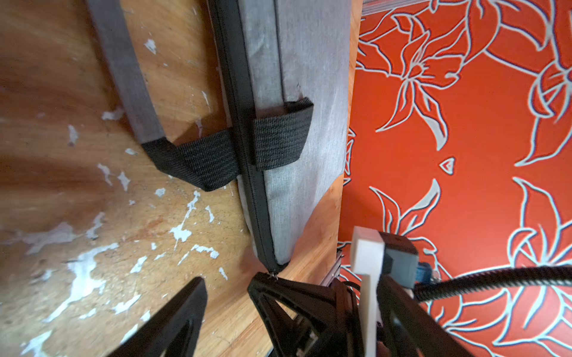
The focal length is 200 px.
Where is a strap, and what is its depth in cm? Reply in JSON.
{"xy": [281, 133], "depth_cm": 15.2}
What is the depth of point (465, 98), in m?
0.507
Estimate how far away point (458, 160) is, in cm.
51.2
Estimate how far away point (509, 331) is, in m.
0.462
